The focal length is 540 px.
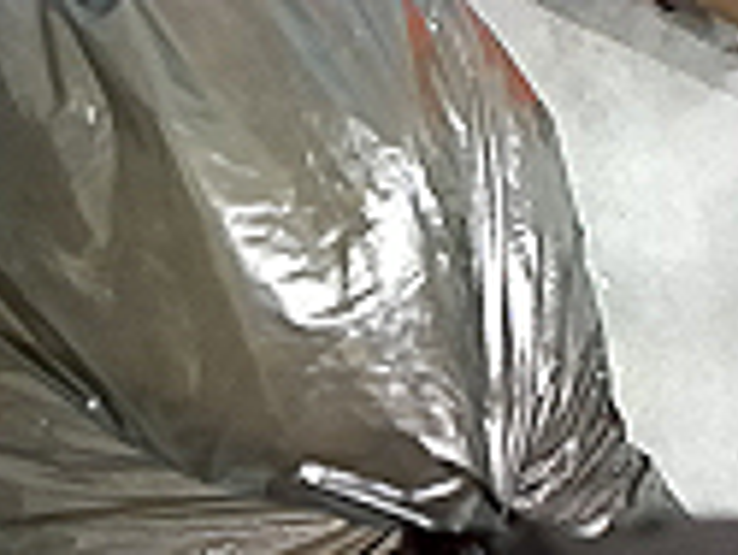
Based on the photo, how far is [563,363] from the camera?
0.153 m

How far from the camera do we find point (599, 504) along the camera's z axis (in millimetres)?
149

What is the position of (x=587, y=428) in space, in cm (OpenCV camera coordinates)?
(6.2, 4.3, 15.4)

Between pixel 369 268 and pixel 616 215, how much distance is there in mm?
1234

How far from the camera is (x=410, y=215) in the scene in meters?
0.137

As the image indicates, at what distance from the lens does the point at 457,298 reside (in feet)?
0.448

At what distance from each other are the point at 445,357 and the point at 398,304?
17mm

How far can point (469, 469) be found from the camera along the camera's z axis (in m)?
0.125

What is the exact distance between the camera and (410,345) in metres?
0.128

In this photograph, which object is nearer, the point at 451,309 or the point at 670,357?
the point at 451,309

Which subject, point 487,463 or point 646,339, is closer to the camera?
point 487,463

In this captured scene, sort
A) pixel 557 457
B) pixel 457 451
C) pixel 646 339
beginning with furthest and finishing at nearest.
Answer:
pixel 646 339 > pixel 557 457 > pixel 457 451

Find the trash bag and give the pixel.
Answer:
(162, 280)

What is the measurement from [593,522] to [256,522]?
0.090 meters

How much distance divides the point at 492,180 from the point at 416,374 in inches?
2.51

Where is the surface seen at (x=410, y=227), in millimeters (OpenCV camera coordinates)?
(10, -13, 136)

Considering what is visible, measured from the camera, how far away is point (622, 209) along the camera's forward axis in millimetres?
1240

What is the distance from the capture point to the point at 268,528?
0.437ft
